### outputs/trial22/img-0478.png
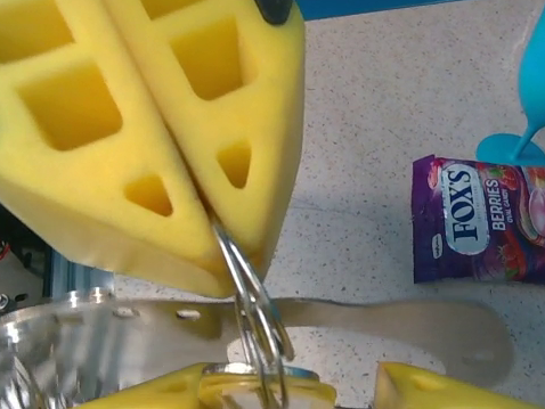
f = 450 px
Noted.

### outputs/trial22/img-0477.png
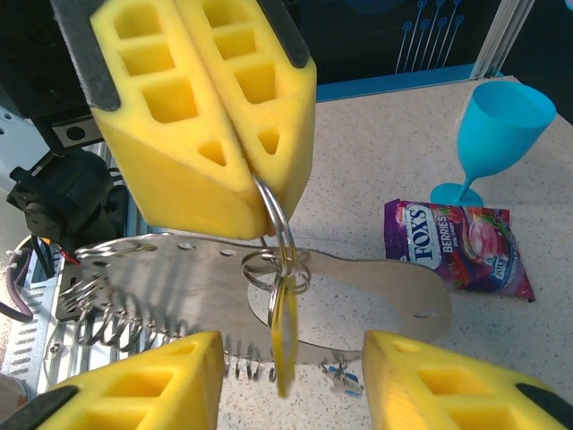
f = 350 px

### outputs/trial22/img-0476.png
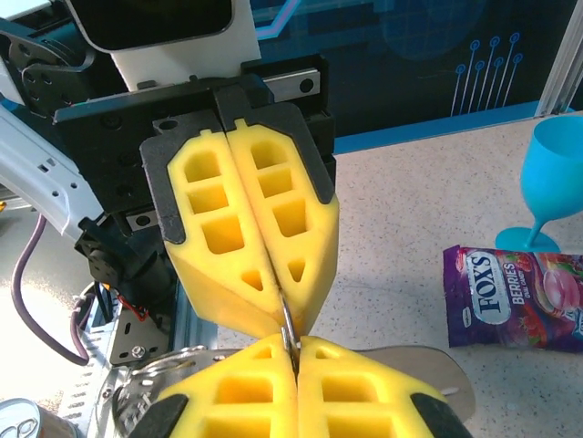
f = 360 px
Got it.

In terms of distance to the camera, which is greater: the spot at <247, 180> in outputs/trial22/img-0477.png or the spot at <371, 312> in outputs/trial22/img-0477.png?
spot at <371, 312> in outputs/trial22/img-0477.png
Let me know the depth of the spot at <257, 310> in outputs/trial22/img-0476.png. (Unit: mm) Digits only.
89
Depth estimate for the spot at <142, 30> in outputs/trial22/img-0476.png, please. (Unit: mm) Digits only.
106
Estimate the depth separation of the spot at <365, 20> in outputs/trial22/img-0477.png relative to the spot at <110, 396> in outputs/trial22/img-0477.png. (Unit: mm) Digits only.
575
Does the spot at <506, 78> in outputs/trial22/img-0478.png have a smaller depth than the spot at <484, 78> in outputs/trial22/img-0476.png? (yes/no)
yes
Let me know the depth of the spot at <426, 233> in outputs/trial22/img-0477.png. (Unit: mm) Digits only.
433
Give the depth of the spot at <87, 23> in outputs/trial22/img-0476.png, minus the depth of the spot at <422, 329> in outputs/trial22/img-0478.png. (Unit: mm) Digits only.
-256
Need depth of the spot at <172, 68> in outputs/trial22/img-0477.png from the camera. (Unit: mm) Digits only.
78
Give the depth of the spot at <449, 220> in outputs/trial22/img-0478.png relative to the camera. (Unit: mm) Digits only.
388
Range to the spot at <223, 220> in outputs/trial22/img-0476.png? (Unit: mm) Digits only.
99
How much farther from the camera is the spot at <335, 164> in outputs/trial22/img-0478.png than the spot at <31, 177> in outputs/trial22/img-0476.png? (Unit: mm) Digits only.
122
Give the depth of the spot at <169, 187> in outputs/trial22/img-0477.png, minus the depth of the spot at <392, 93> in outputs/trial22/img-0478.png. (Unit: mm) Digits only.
-445
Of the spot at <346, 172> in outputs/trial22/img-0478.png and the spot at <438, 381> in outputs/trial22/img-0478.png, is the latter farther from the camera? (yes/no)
no
